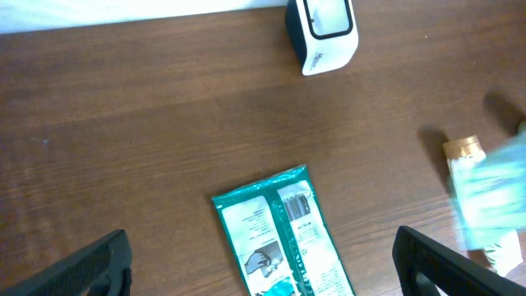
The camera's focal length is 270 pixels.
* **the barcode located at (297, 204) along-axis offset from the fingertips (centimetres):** 22.7
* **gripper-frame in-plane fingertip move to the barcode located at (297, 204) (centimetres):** 4.6 right, 15.9 down
